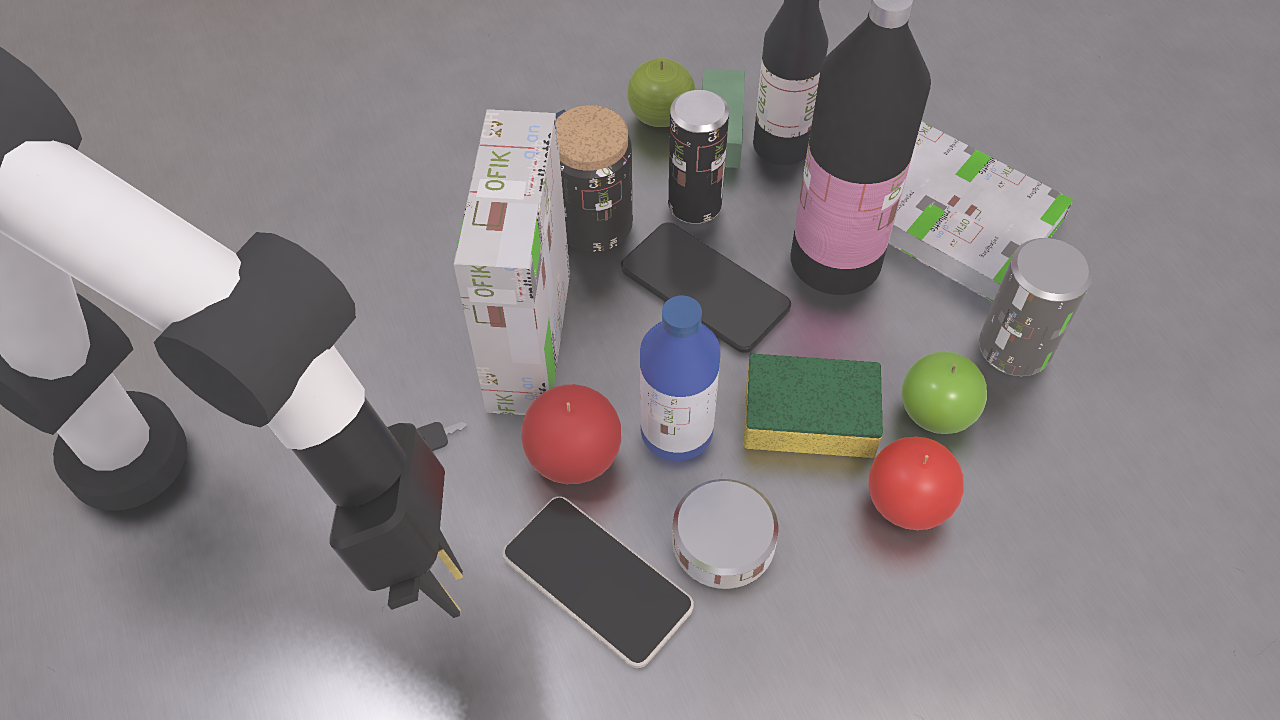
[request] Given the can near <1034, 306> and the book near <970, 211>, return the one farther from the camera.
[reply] The book
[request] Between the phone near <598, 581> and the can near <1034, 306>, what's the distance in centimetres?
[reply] 42.3cm
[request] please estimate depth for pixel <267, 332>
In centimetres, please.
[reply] 65.0cm
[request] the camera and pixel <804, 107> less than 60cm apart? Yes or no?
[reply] No
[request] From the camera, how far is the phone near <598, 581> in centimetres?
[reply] 94.6cm
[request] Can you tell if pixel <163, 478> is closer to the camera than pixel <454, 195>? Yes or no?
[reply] Yes
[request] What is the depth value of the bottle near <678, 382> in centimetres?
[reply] 91.2cm
